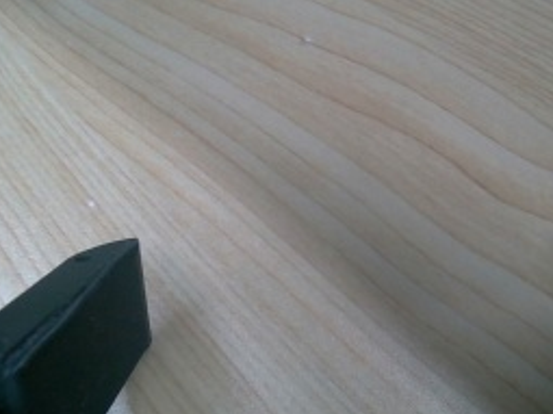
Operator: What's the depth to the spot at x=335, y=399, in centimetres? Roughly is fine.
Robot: Roughly 7 cm
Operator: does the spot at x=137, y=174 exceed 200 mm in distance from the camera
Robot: No
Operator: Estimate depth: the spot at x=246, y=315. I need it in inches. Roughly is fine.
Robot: Roughly 3 in
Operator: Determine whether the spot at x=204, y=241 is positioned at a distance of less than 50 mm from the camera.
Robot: No
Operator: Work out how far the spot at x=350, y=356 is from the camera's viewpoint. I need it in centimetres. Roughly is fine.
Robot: Roughly 7 cm
